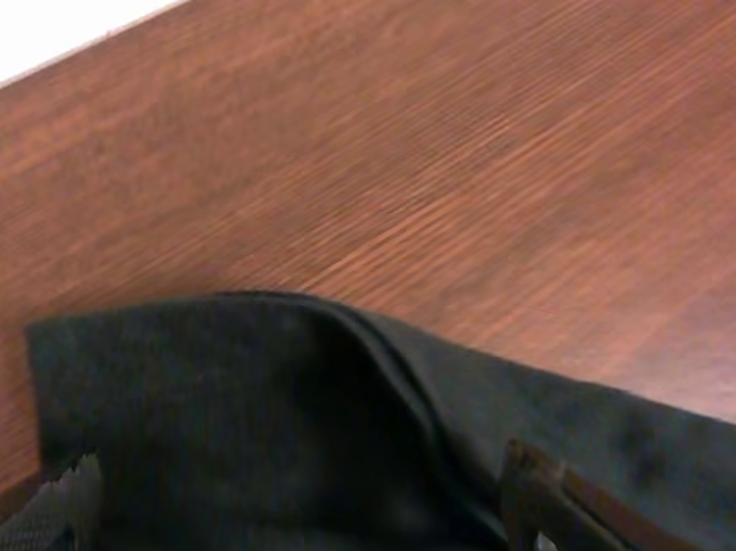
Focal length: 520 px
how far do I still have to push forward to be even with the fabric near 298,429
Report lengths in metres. 0.026 metres
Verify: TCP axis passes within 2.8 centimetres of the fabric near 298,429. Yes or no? yes
